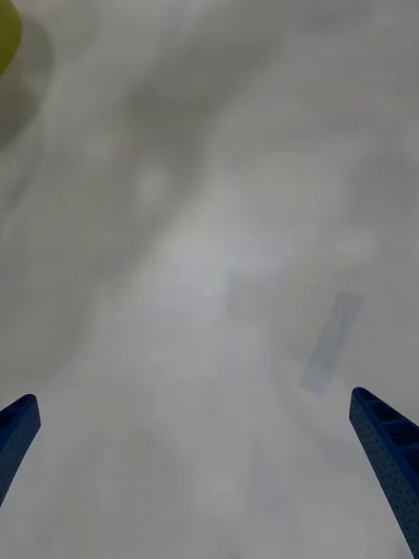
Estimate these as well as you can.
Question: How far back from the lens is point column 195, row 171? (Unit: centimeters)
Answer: 40.5

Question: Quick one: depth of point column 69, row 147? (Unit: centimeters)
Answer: 44.2

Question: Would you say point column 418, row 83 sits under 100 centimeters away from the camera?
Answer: yep

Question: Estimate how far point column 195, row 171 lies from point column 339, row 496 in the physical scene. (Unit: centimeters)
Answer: 29.3

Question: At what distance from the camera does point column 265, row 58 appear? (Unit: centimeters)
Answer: 43.3

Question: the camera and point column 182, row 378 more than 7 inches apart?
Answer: yep

